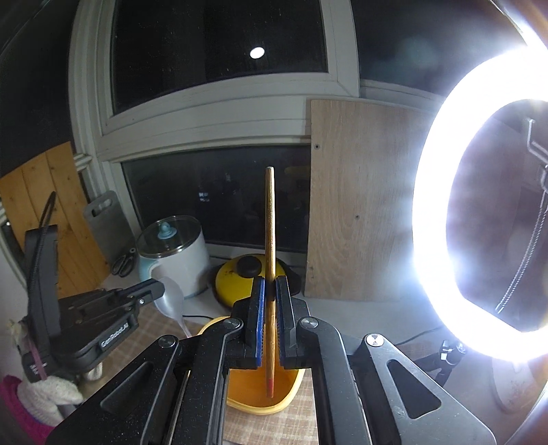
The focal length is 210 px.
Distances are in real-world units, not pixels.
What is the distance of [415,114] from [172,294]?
0.449 meters

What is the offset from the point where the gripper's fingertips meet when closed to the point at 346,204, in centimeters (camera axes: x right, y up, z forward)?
(13.3, 7.6, 22.6)

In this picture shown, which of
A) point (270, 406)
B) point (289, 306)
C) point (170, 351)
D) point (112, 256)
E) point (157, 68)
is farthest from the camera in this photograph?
point (112, 256)

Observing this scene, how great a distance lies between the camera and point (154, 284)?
0.642 ft

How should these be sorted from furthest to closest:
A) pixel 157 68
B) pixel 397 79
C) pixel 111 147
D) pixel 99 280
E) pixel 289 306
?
pixel 99 280 → pixel 111 147 → pixel 157 68 → pixel 397 79 → pixel 289 306

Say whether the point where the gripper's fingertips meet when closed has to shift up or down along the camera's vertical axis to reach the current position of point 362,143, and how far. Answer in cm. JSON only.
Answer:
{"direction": "up", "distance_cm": 17.3}

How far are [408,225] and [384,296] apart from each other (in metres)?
0.181

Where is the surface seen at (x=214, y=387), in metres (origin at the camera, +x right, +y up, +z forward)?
(-0.016, -0.046, 0.046)

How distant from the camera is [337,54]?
0.259m

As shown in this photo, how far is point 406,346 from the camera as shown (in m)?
0.308

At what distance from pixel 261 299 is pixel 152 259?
37.4cm

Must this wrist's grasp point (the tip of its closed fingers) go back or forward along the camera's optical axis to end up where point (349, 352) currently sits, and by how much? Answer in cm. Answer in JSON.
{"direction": "back", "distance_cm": 6.3}

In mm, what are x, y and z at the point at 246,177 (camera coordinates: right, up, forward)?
(-57, 118, 486)

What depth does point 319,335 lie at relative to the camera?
0.070 metres

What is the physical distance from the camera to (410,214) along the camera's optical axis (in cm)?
32.7

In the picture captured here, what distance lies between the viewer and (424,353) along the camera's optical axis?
0.283 meters

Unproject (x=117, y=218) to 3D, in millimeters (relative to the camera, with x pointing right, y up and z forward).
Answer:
(-515, 29, 576)

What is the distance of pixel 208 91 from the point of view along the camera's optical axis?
1.109 ft

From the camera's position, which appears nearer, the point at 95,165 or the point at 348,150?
the point at 348,150

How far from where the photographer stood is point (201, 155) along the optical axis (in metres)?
0.478

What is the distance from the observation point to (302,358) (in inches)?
2.59

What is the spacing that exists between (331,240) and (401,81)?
0.358 metres

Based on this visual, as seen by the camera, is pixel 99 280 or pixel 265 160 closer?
pixel 265 160

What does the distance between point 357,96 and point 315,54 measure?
11.2 centimetres

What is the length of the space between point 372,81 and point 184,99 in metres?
0.381

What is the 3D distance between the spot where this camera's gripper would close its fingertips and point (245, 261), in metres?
0.277

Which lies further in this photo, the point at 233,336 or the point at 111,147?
the point at 111,147
